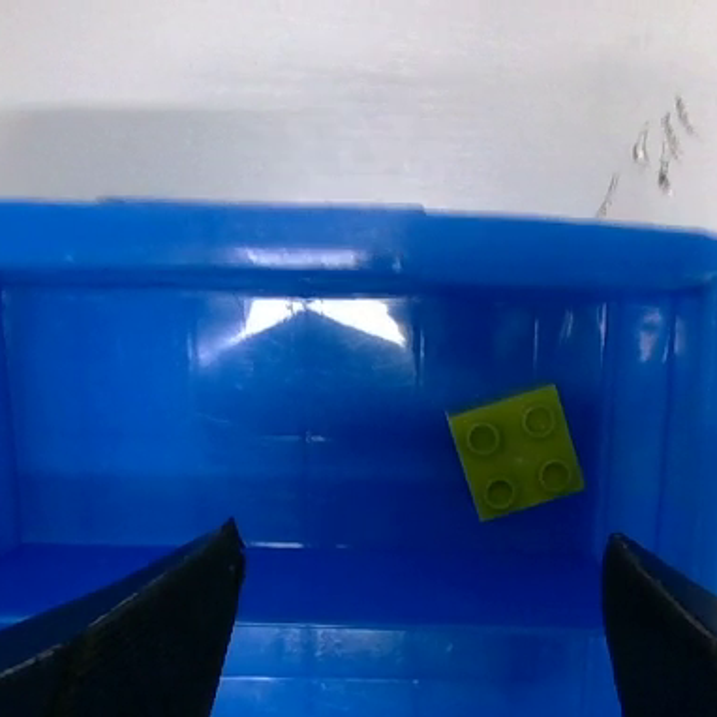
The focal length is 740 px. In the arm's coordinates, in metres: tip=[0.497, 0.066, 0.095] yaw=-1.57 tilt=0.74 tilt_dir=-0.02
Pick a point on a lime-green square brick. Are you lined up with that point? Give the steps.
Lime-green square brick: at (517, 451)
Spot straight below the gripper: (424, 475)
Gap right in the image ~ 0.027 m
Gap up in the image ~ 0.010 m
Image right, in the arm's axes = (cos(yaw), sin(yaw)) = (cos(-1.57), sin(-1.57)) = (0.001, -1.000)
Image up, in the arm's axes = (-sin(yaw), cos(yaw)) = (1.000, 0.001)
Move = gap right * image right + gap up * image up = 0.027 * (0.001, -1.000) + 0.010 * (1.000, 0.001) = (0.010, -0.027) m
Target = tip + move = (0.497, 0.066) + (0.010, -0.027) = (0.507, 0.039) m
Distance to move = sqrt(0.010**2 + (-0.027)**2) = 0.029 m
Lined up (within 0.02 m)? 0.029 >= 0.02, so no
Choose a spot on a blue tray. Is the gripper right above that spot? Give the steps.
Blue tray: at (674, 263)
Spot straight below the gripper: (424, 475)
Gap right in the image ~ 0.049 m
Gap up in the image ~ 0.055 m
Image right, in the arm's axes = (cos(yaw), sin(yaw)) = (cos(-1.57), sin(-1.57)) = (0.001, -1.000)
Image up, in the arm's axes = (-sin(yaw), cos(yaw)) = (1.000, 0.001)
Move = gap right * image right + gap up * image up = 0.049 * (0.001, -1.000) + 0.055 * (1.000, 0.001) = (0.055, -0.049) m
Target = tip + move = (0.497, 0.066) + (0.055, -0.049) = (0.552, 0.017) m
Distance to move = sqrt(0.055**2 + (-0.049)**2) = 0.074 m
Lined up (within 0.02 m)? 0.074 >= 0.02, so no
